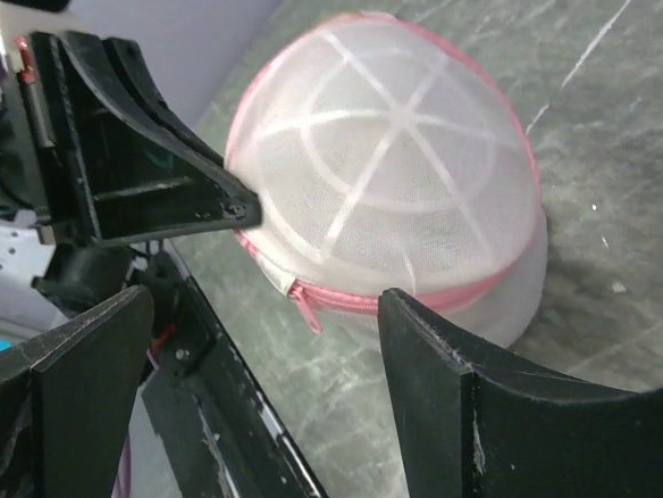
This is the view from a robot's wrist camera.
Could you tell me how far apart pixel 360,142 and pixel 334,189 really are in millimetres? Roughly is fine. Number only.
24

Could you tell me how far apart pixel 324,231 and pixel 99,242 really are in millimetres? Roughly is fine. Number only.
109

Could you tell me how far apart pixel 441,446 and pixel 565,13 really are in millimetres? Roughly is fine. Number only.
405

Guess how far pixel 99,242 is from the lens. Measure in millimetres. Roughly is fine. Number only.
224

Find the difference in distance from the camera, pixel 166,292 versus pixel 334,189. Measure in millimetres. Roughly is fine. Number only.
329

